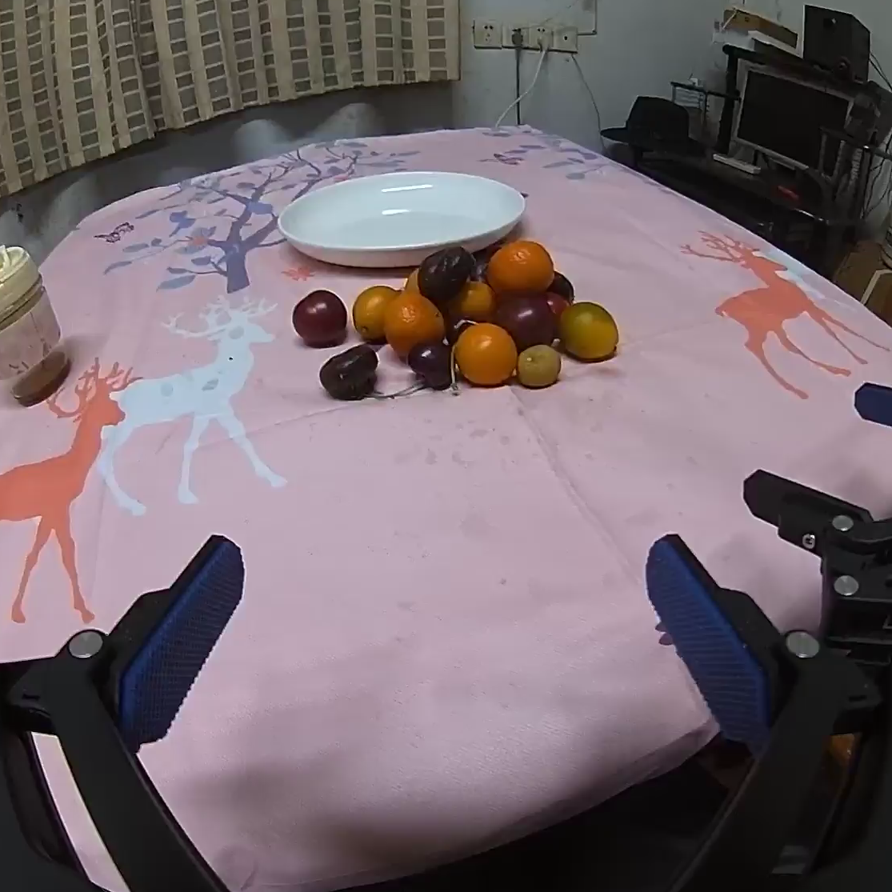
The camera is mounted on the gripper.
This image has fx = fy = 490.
A curtain drawn sideways across the camera's view hides the yellow fruit at (590,334) sooner than the dark purple-brown fruit at (319,319). Was it drawn from the left or right?
right
Which side of centre, right or left, is the only one the yellow fruit at (590,334) is absent from?
left
